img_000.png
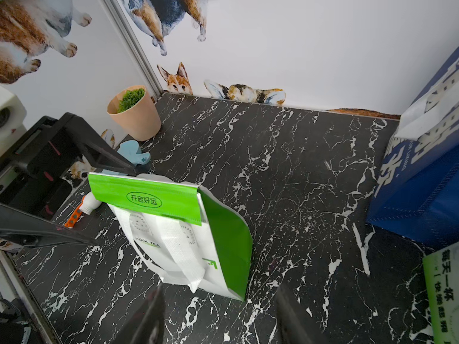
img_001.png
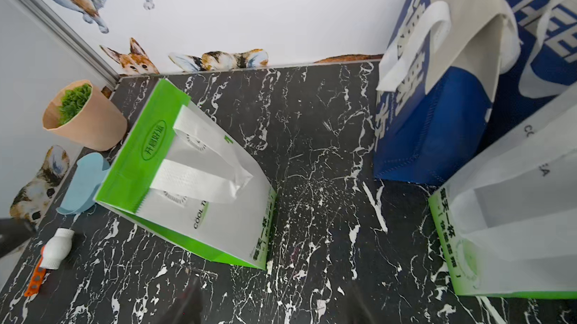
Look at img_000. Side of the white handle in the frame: right.
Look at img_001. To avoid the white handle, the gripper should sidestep right.
